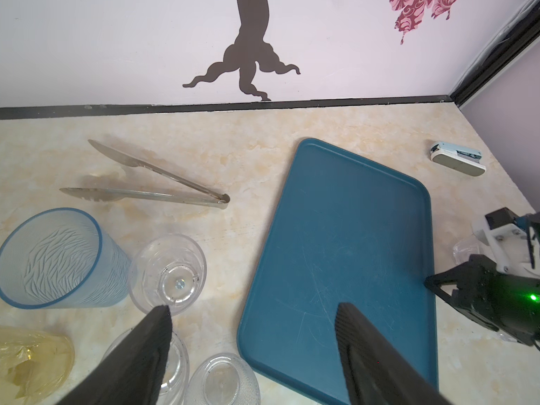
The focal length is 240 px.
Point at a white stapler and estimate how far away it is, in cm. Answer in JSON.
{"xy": [457, 159], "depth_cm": 49.0}
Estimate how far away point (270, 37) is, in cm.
43.8
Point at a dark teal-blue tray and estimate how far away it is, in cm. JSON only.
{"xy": [348, 239], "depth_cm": 39.5}
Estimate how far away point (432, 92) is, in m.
0.65
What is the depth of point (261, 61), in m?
0.47
